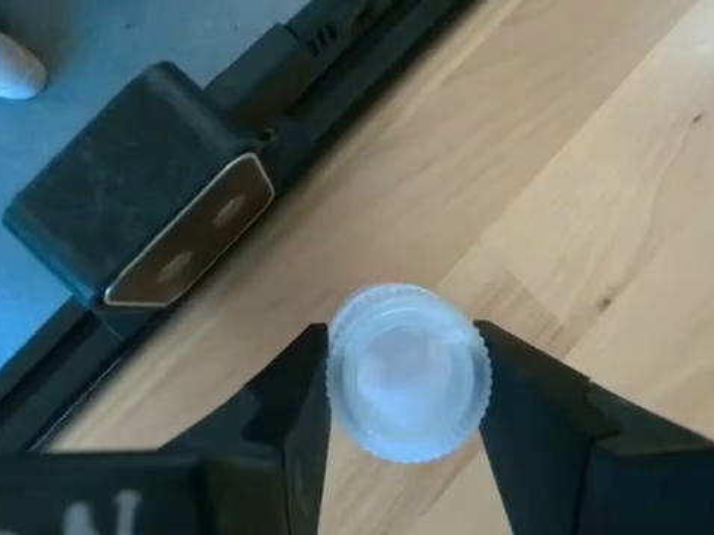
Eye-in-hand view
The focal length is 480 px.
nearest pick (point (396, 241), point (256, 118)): point (256, 118)
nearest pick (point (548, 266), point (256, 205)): point (256, 205)
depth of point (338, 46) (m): 0.143
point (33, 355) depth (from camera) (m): 0.140
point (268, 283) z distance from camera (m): 0.149
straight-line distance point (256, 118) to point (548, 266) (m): 0.102
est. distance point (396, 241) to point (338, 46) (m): 0.061
